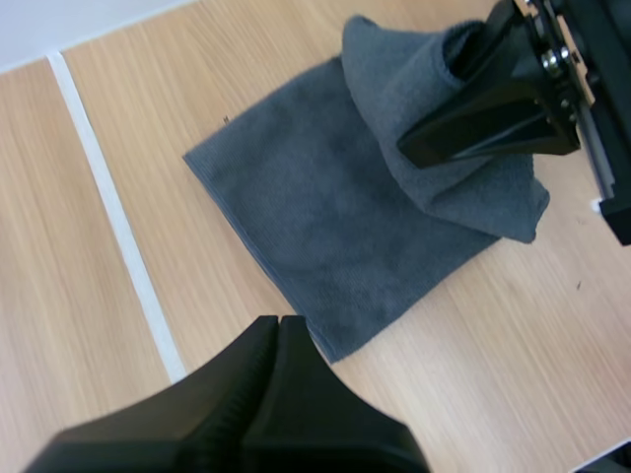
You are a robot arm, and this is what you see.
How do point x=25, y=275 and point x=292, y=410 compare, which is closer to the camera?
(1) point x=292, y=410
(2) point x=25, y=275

1

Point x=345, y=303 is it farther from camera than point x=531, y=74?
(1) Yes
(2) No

1

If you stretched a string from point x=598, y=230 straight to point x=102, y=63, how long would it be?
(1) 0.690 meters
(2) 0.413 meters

2

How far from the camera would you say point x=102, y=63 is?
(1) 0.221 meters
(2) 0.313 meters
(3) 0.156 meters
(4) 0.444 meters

2

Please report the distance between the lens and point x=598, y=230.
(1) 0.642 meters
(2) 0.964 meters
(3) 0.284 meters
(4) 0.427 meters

3

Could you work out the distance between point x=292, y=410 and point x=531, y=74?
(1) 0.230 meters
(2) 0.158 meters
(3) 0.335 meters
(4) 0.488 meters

2

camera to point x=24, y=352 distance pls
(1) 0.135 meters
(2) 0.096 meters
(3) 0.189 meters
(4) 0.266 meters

4

